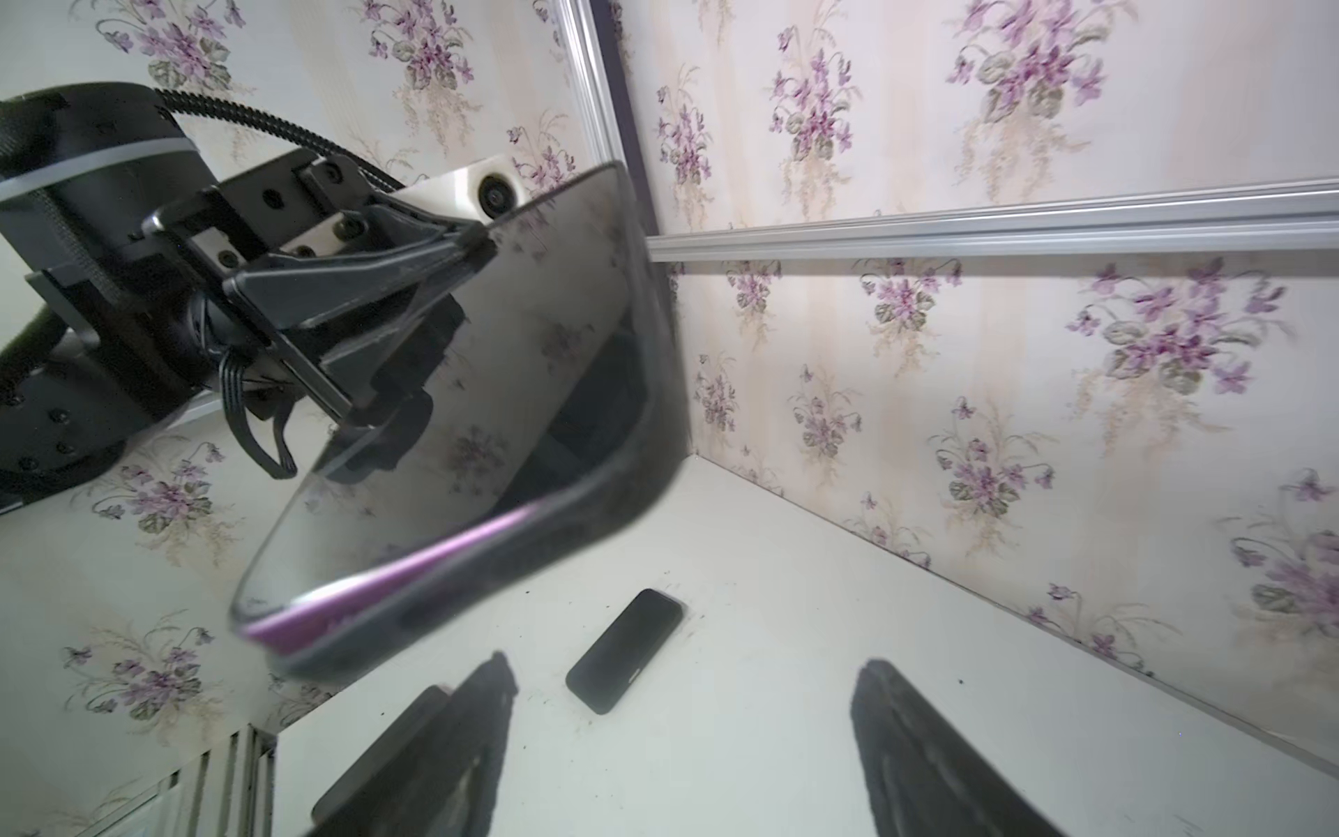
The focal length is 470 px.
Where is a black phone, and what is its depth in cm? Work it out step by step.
Pixel: (607, 669)
Edge pixels: (604, 631), (645, 664)
Apparent span = √((645 − 604)² + (664 − 631)²) = 53 px
Real span ≈ 6.7 cm
Distance from the camera = focal length × real span / apparent span = 470 × 6.7 / 53 = 59.4 cm
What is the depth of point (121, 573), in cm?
51.9
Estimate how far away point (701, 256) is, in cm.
64.4
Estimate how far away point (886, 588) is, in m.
0.57
